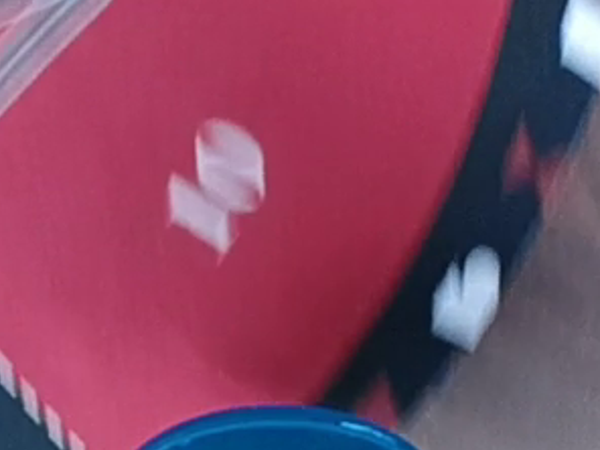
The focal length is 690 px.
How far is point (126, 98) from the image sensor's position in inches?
4.86

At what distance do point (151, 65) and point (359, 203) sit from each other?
47 millimetres

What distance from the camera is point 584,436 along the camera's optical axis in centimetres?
14.4

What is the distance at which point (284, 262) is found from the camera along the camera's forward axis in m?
0.130

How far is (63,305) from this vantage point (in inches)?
5.10

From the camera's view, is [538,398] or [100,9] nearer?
[100,9]

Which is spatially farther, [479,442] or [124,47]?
[479,442]

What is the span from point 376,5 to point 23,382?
0.337 feet

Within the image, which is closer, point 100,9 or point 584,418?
point 100,9

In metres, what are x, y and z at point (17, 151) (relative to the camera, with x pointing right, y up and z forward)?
(-0.054, 0.014, 0.124)

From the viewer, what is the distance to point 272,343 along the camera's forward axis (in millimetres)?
133

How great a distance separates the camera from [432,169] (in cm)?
12.8

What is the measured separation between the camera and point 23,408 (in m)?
0.133

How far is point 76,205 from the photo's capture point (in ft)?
0.415

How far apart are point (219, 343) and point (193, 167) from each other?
3.5 cm

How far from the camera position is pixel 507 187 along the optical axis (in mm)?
130

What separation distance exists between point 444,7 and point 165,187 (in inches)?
2.46

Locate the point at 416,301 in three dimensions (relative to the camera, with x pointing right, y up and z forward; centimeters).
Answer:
(2.3, -1.5, 13.3)

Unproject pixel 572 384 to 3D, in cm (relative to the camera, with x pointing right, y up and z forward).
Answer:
(6.0, -3.5, 14.1)

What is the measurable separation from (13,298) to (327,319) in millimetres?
63

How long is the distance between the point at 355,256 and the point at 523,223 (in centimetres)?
3.4
